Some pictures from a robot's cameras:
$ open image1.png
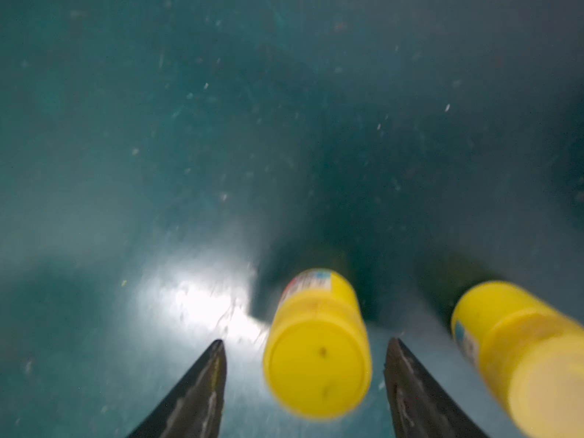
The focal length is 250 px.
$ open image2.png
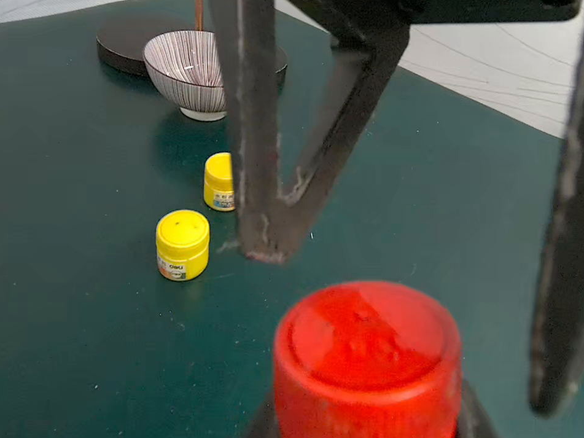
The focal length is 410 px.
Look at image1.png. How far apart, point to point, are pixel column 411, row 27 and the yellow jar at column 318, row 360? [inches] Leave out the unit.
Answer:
4.5
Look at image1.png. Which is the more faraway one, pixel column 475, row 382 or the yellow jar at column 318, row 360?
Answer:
pixel column 475, row 382
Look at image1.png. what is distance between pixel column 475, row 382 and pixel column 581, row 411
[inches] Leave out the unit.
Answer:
2.0
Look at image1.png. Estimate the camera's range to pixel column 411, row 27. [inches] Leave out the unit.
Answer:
3.6
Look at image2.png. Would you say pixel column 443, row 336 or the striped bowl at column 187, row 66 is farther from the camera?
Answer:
striped bowl at column 187, row 66
